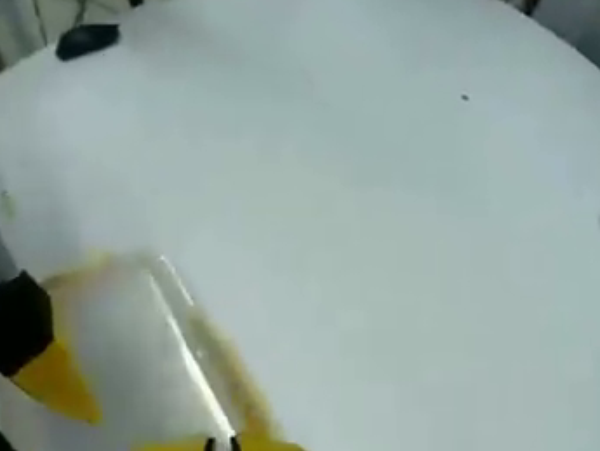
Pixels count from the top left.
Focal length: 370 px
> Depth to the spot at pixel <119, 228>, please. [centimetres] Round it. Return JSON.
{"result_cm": 25}
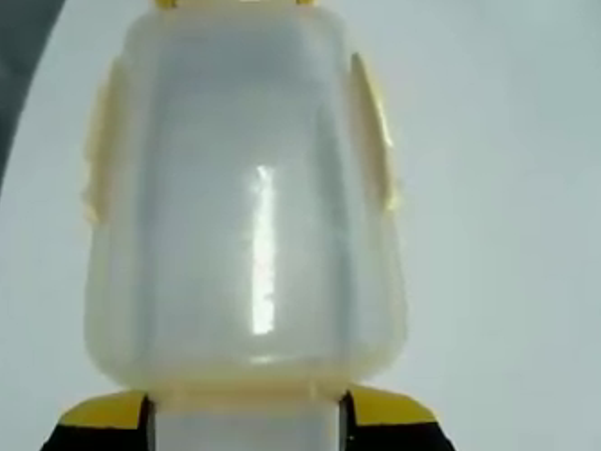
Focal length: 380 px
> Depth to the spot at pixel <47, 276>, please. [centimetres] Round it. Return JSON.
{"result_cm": 18}
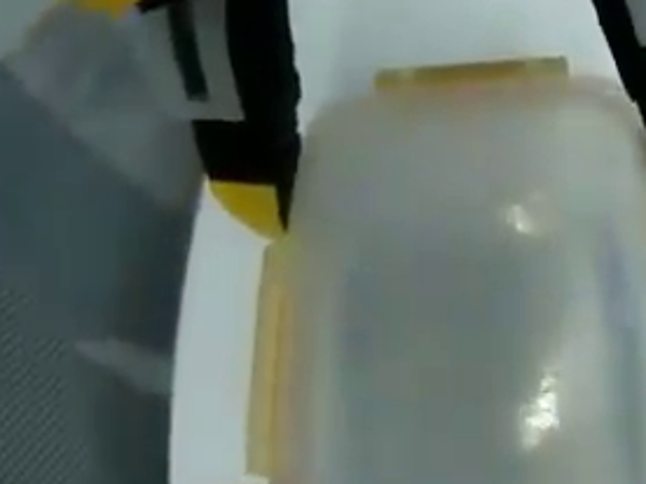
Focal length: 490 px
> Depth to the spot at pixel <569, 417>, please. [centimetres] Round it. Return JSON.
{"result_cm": 11}
